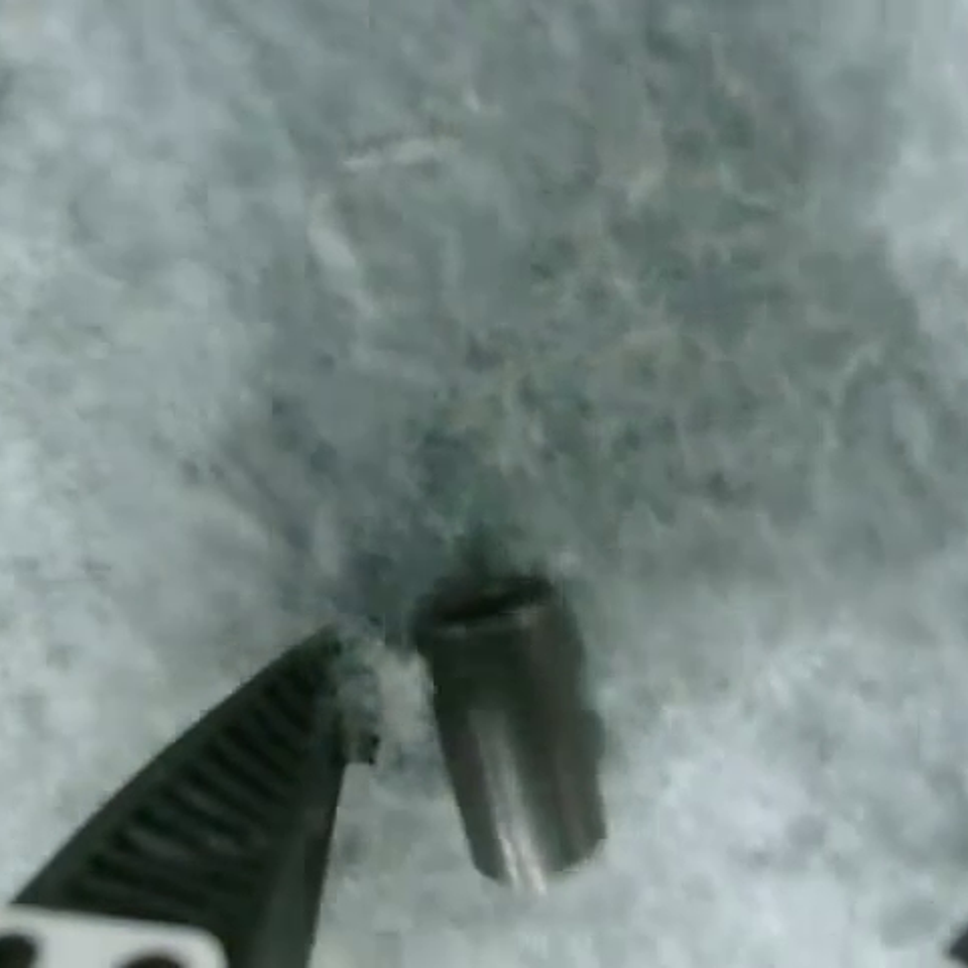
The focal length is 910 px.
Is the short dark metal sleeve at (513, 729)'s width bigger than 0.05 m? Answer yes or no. no
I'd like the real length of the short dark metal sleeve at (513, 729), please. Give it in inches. Measured end to end, the short dark metal sleeve at (513, 729) is approximately 1.6 in.
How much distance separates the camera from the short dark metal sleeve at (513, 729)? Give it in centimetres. The z-distance from the camera to the short dark metal sleeve at (513, 729) is 11.9 cm.
